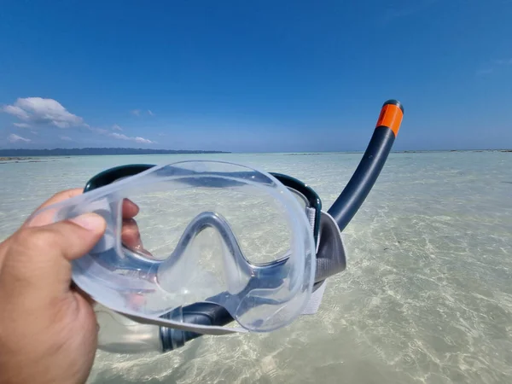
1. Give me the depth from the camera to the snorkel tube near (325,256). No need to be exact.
0.24 m.
